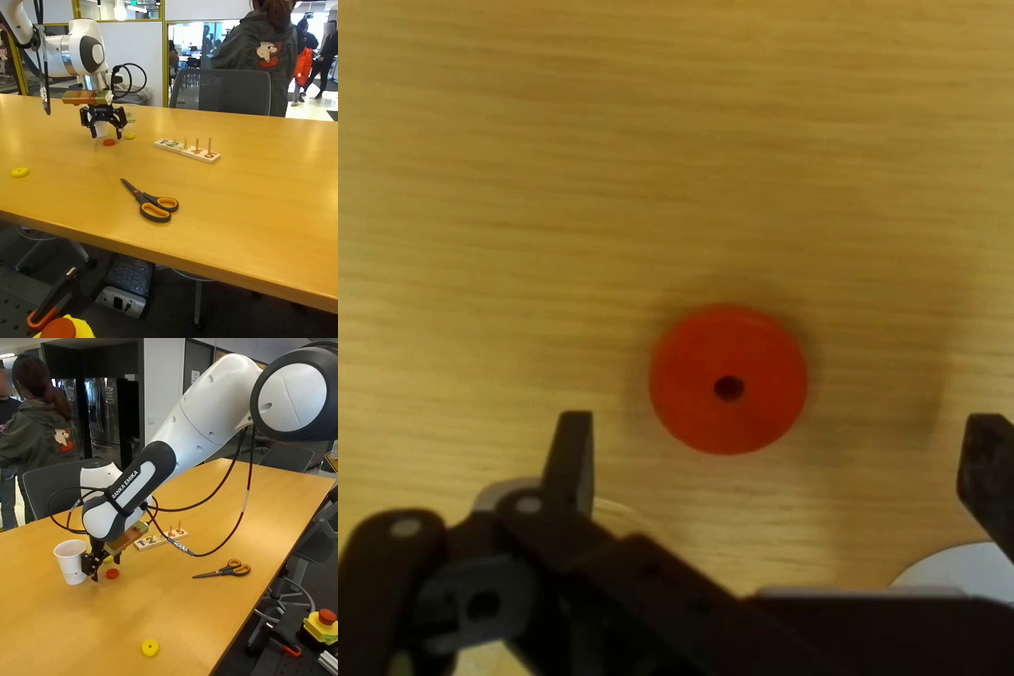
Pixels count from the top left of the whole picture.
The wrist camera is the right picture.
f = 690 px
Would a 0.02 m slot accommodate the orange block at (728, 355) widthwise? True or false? false
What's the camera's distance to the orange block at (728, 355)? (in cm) approximately 15.8 cm
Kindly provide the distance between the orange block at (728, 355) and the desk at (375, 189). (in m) approximately 0.089 m
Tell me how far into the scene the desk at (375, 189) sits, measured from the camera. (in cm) approximately 15.7 cm
